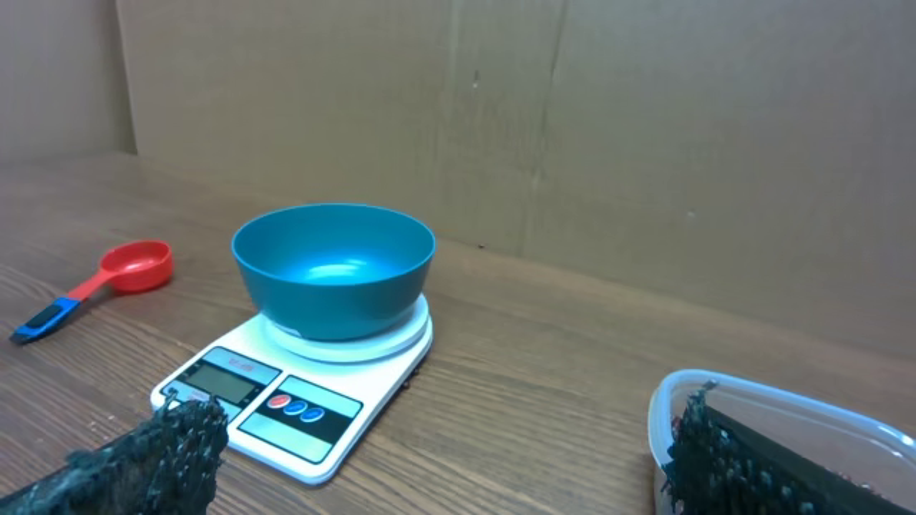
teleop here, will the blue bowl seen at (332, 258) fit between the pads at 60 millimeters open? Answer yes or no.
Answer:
No.
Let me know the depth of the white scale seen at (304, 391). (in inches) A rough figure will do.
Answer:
Approximately 13 inches.
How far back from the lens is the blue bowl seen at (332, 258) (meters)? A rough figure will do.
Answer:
I'd say 0.46 meters.
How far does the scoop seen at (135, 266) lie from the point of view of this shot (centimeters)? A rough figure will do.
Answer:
About 49 centimeters.
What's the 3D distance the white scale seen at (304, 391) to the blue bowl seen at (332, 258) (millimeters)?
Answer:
Close to 154 millimeters.
